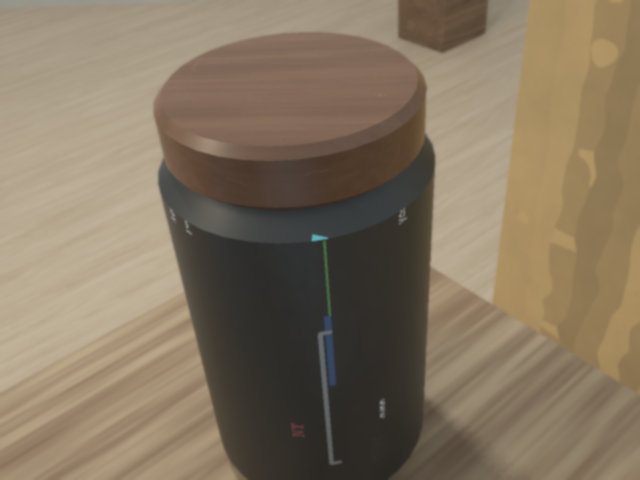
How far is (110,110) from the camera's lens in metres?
2.461

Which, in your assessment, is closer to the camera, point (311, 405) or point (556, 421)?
point (311, 405)

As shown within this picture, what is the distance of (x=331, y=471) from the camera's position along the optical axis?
0.191m

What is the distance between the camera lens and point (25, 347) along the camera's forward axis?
5.097ft

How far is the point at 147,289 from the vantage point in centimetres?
168.4

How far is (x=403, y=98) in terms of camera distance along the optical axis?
145 millimetres

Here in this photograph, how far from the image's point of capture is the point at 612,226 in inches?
15.79

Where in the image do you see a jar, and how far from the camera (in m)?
(304, 247), 0.142 m

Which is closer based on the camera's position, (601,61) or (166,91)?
(166,91)

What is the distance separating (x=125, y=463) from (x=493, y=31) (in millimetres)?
2851

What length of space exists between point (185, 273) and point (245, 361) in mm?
26

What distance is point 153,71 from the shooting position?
2.705 m

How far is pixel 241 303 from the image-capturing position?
155 mm

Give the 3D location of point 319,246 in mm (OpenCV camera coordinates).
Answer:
(0, 1, 142)

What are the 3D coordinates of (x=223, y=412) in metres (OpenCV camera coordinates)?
(-0.027, 0.048, 0.193)

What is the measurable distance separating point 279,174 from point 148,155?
214.4 cm

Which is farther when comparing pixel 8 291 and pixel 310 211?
pixel 8 291

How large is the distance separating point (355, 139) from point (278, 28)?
298.9cm
